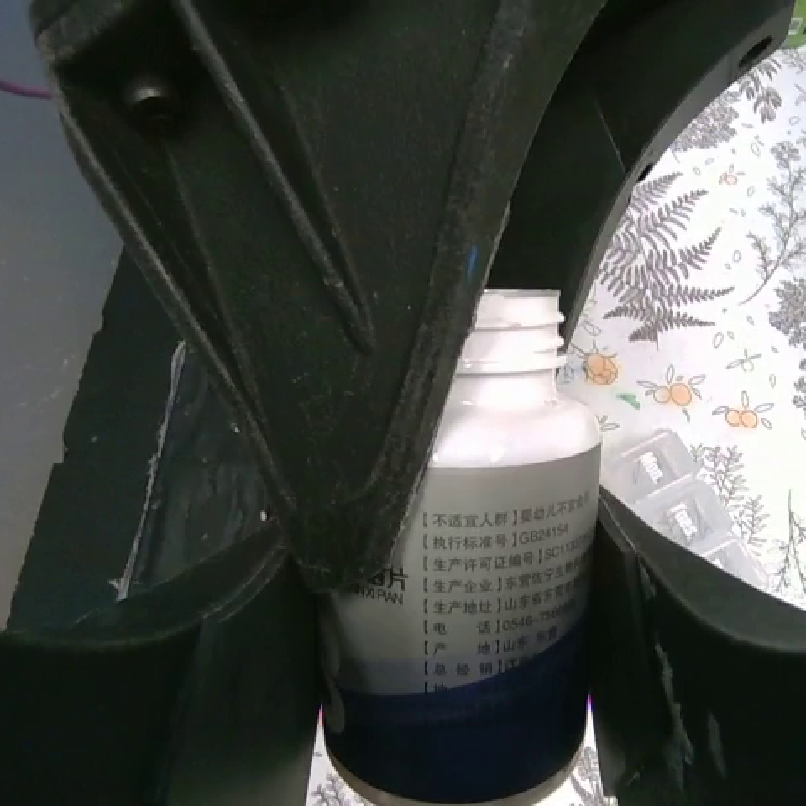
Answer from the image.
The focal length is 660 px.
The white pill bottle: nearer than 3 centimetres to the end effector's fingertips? No
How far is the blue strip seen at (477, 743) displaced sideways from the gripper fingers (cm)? right: 0.3
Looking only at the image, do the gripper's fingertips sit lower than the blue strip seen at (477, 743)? No
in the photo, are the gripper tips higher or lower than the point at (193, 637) Higher
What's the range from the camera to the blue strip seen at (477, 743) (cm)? 10.1
